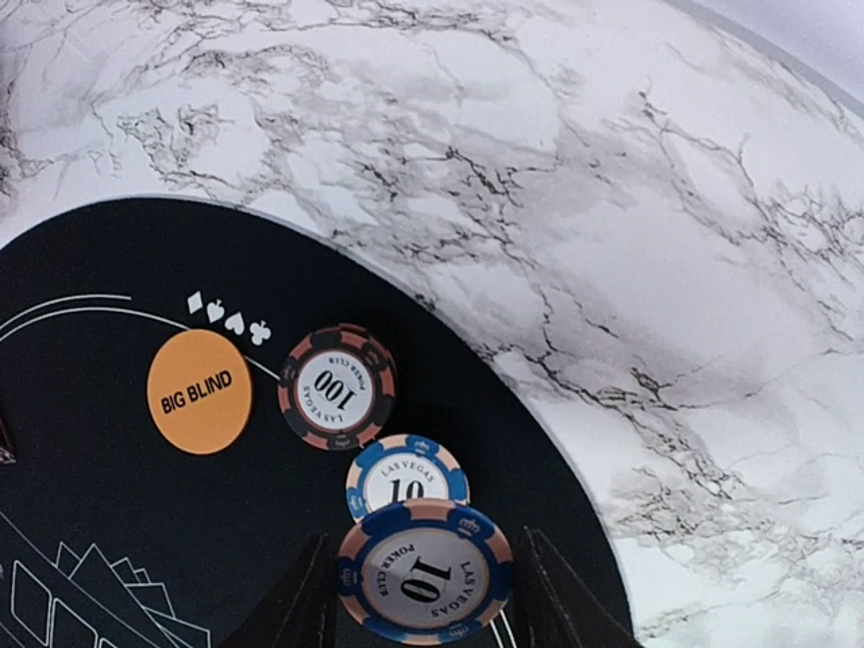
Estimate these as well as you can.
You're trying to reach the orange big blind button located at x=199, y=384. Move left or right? Left
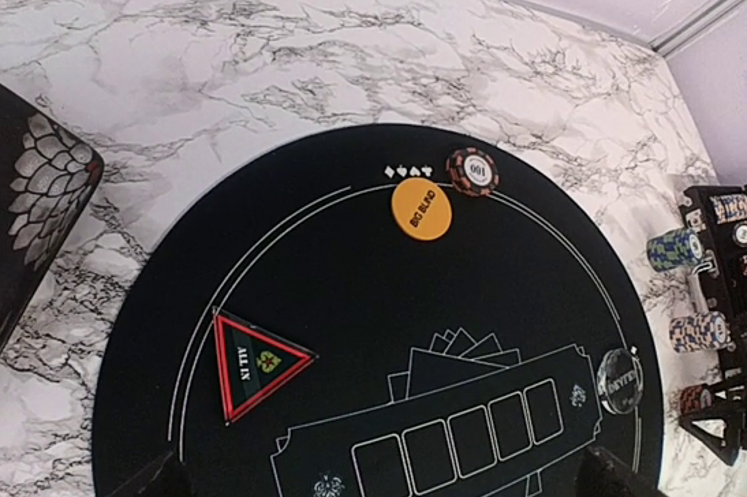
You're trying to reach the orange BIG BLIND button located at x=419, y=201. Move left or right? Right
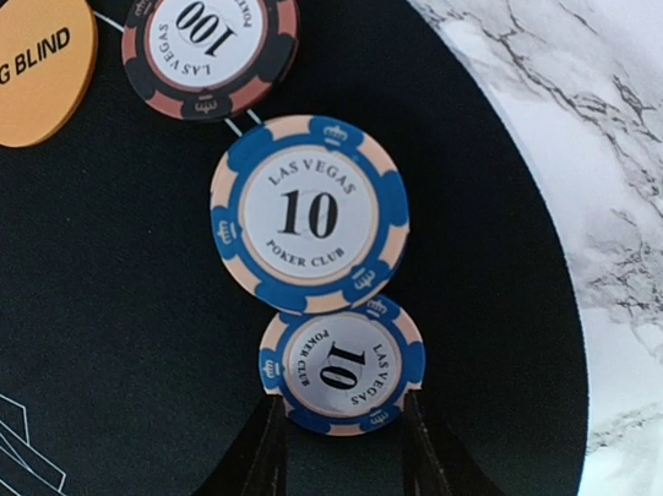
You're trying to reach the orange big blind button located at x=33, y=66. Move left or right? Left
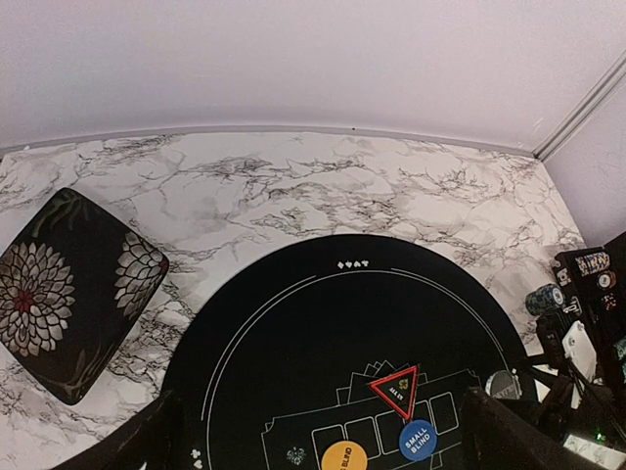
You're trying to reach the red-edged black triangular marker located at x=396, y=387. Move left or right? Right
